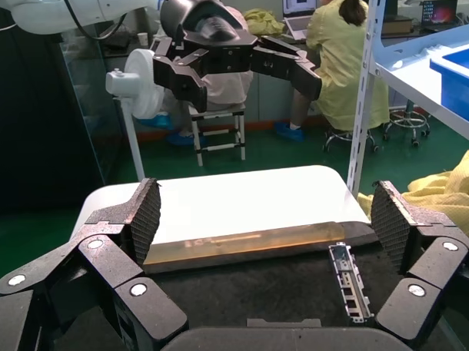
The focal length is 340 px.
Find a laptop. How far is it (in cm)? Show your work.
Location: (439, 9)
Edges: (422, 15), (455, 15)
Size in pixels = 455 - 422 = 33 px
True size ≈ 25.5 cm
Depth = focal length · true size / size in pixels = 340 · 25.5 / 33 = 262.7 cm
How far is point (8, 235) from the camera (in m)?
1.851
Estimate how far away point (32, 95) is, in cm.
157.1
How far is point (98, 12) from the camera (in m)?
0.526
